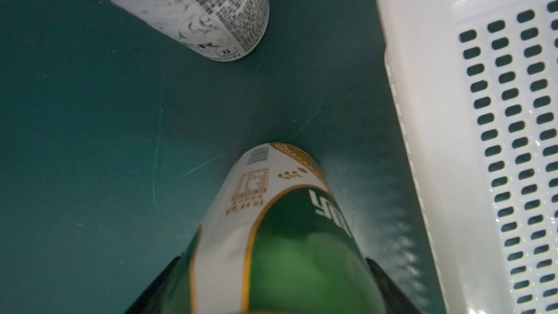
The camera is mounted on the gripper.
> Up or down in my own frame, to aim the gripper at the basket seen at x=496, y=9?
up
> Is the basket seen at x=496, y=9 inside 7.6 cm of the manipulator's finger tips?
no
